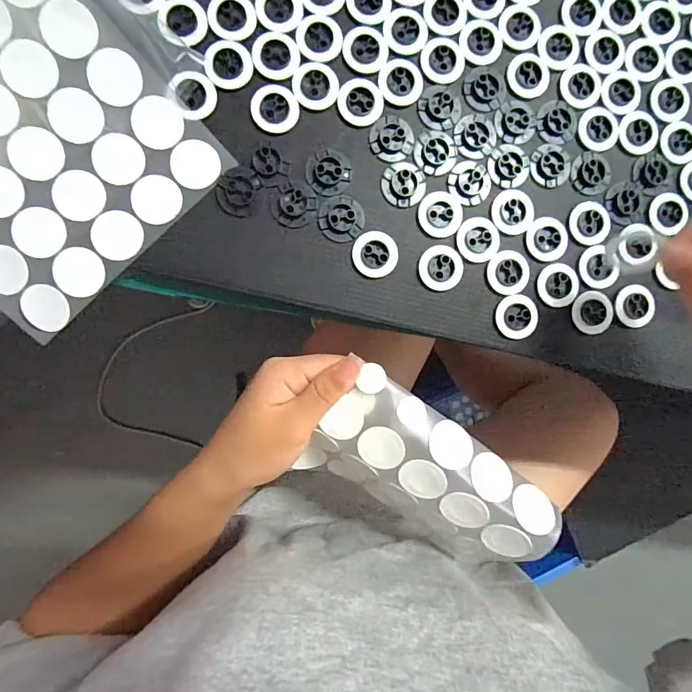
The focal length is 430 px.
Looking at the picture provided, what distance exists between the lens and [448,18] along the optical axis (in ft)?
0.887

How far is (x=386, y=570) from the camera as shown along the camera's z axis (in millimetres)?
272

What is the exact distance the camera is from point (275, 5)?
258mm

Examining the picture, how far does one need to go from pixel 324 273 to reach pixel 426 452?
12.3cm

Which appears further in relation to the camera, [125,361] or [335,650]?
[125,361]

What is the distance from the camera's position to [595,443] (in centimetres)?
59.8

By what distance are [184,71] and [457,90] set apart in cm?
16.5

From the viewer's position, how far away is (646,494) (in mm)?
763

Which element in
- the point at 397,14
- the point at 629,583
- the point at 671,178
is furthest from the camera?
the point at 629,583

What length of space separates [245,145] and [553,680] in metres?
0.333

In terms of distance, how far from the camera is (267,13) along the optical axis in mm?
257

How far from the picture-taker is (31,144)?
237mm

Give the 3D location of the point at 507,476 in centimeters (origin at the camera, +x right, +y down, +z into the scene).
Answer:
(9.8, 7.9, 26.0)

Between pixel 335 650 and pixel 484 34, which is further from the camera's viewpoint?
pixel 484 34

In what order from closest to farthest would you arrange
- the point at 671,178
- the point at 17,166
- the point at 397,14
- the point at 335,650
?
the point at 335,650, the point at 17,166, the point at 397,14, the point at 671,178

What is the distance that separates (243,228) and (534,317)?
192 mm

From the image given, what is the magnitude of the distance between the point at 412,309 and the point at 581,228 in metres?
0.126

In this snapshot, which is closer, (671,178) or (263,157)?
(263,157)

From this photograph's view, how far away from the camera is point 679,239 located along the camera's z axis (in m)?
0.217

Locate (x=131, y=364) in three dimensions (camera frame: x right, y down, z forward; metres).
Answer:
(-0.503, 0.044, 1.014)

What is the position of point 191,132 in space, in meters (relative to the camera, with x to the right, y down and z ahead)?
(-0.090, -0.125, 0.253)

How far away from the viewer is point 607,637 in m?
0.887

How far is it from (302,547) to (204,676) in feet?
0.319
